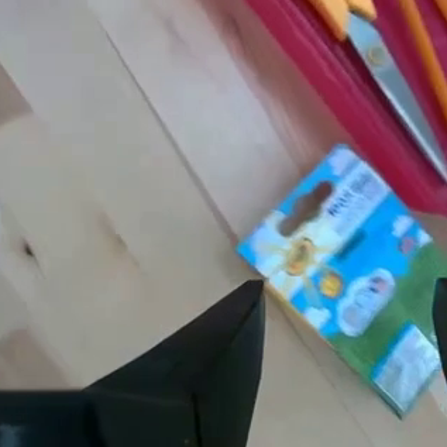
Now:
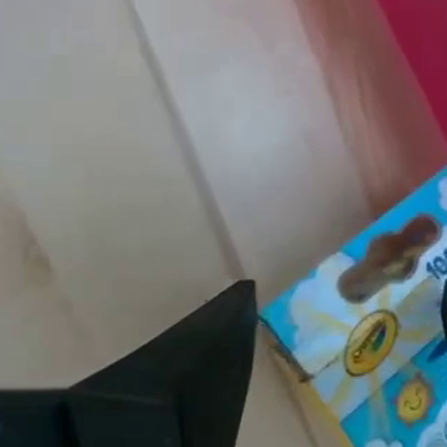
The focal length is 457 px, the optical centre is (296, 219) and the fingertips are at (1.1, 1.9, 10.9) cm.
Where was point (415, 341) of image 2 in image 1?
[325, 252]
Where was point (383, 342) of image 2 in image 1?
[306, 256]
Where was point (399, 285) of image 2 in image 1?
[311, 223]
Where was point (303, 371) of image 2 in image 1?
[263, 275]
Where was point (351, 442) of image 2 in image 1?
[298, 310]
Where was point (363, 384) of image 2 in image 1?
[299, 279]
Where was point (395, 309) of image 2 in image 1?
[310, 236]
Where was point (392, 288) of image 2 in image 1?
[307, 225]
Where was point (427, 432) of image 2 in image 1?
[343, 301]
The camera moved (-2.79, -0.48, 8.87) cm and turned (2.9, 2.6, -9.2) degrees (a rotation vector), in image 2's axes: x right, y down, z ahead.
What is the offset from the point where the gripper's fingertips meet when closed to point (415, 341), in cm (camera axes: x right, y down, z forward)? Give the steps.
In image 1: (325, 252)
Lens distortion: small
Corrected for the turn = (325, 252) rotated by (-2.9, -2.6, 9.2) degrees = (297, 278)
Parallax in x = 297 − 415 = -118 px
Pixels from centre = 297 − 296 = 1 px
Depth = (focal length × move right − pixels from centre × move ahead) / parallax = (457 × (-2.79) − 1 × 8.87) / (-118) = (-1275.03 − 8.87) / (-118) = -1283.9 / (-118) = 10.9 cm
Right of the camera = (x − centre x) × depth / focal length = (415 − 296) × 10.9 / 457 = 2.8 cm
Down from the camera = (y − centre y) × depth / focal length = (341 − 219) × 10.9 / 457 = 2.9 cm
Offset = (right, down, depth) − fingertips = (2.8, 2.9, 10.9) − (1.1, 1.9, 10.9) = (1.7, 1.0, 0.0) cm
Between the fingers? maybe
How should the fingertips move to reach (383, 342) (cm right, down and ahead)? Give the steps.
In image 1: (306, 256)
Lens distortion: small
Corrected for the turn = (306, 256) rotated by (-2.9, -2.6, 9.2) degrees = (277, 279)
Parallax in x = 277 − 383 = -106 px
Pixels from centre = 277 − 296 = -19 px
Depth = (focal length × move right − pixels from centre × move ahead) / parallax = (457 × (-2.79) − (-19) × 8.87) / (-106) = (-1275.03 − (-168.53)) / (-106) = -1106.5 / (-106) = 10.4 cm
Right of the camera = (x − centre x) × depth / focal length = (383 − 296) × 10.4 / 457 = 2.0 cm
Down from the camera = (y − centre y) × depth / focal length = (342 − 219) × 10.4 / 457 = 2.8 cm
Offset = (right, down, depth) − fingertips = (2.0, 2.8, 10.4) − (1.1, 1.9, 10.9) = (0.9, 0.9, -0.5) cm
Between the fingers? yes
